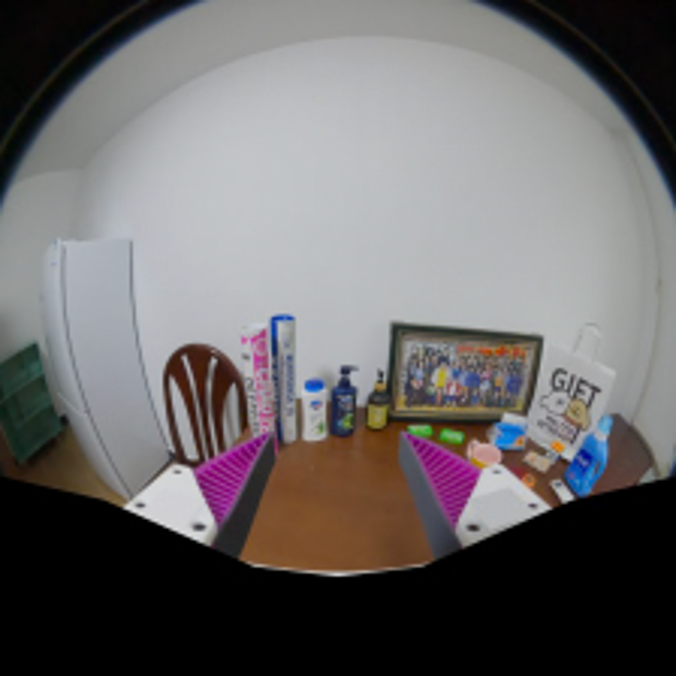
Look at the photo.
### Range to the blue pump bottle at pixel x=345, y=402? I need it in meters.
Looks like 0.795 meters.

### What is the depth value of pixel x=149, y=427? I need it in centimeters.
It's roughly 121.2 centimeters from the lens.

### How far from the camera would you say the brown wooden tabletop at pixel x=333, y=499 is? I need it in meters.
Roughly 0.570 meters.

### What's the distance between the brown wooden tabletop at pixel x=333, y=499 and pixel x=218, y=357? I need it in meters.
Somewhere around 0.700 meters.

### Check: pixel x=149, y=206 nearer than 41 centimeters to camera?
No.

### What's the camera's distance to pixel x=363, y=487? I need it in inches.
The depth is 24.2 inches.

